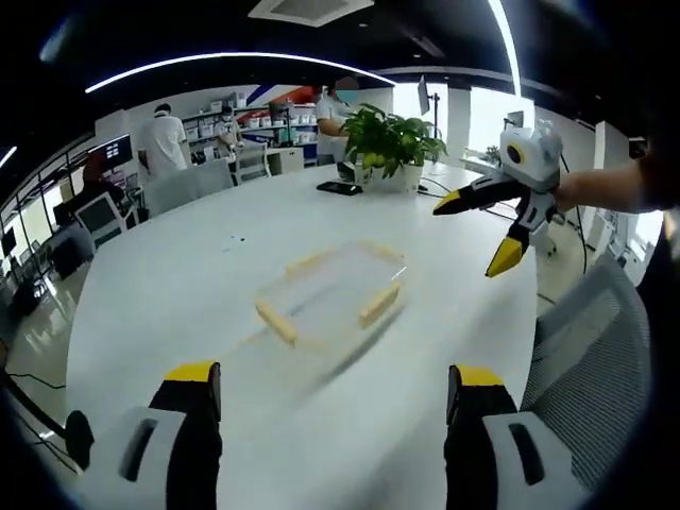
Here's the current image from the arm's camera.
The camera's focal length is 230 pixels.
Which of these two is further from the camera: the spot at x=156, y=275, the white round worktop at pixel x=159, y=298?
the spot at x=156, y=275
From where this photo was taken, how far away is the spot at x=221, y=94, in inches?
156.4 inches
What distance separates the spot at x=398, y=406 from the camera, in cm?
18.7 centimetres
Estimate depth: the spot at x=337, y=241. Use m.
0.472 metres
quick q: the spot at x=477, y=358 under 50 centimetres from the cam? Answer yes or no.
yes
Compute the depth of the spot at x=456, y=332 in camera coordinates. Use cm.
26.2 centimetres
